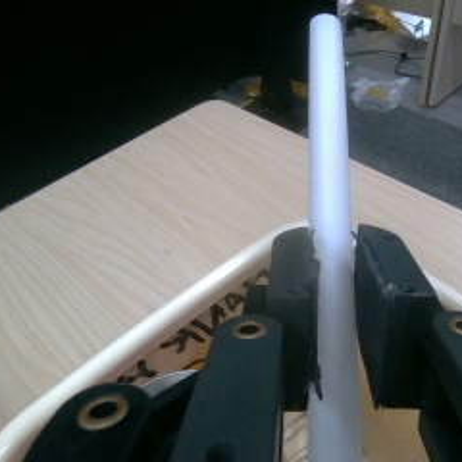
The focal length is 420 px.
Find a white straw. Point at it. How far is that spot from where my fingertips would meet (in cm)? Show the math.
Where the fingertips would meet: at (326, 255), depth ≈ 11.2 cm
White straw: at (330, 145), depth ≈ 11.6 cm
Ahead = object depth − fingertip depth = 11.6 − 11.2 = 0.4 cm
Right of the fingertips ≈ 0.1 cm
Down from the fingertips ≈ -3.0 cm
Distance = √(ahead² + right² + down²) = √(0.4² + 0.1² + (-3.0)²) = 3.0 cm
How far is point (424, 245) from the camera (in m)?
0.350
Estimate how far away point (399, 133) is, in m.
1.530
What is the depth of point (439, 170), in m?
1.380
